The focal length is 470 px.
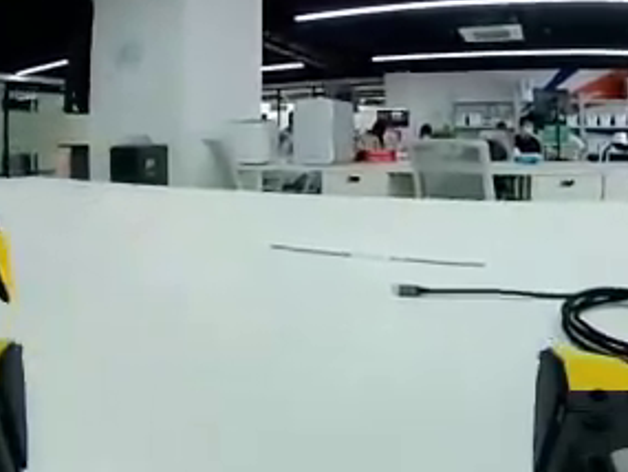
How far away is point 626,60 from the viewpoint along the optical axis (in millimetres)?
4785

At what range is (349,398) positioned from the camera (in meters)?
0.27

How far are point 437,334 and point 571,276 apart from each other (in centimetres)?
22.3

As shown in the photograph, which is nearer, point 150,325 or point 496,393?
point 496,393

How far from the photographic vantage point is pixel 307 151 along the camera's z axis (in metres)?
2.83

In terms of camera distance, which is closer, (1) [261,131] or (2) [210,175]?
(1) [261,131]

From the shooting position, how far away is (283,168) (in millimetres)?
2760

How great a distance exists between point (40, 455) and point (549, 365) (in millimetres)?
219

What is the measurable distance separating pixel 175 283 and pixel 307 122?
2427 mm

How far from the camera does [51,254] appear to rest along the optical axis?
0.57m

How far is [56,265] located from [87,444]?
1.239ft

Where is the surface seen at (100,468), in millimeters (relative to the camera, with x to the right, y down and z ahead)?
(-96, 115, 184)

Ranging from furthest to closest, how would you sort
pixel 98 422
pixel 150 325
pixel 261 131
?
pixel 261 131
pixel 150 325
pixel 98 422

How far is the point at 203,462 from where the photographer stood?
201 millimetres

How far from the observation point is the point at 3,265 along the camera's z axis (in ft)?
0.88

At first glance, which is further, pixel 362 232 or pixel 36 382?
pixel 362 232

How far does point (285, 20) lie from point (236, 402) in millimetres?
5380

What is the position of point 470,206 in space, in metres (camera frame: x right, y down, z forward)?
(0.358, -0.059, 1.026)

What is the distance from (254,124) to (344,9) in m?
2.74

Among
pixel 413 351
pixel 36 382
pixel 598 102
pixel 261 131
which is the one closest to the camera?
pixel 36 382

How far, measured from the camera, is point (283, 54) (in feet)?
17.27

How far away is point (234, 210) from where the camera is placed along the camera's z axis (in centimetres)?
99.8

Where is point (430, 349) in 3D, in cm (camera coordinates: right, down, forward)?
(8.6, 8.5, 33.1)
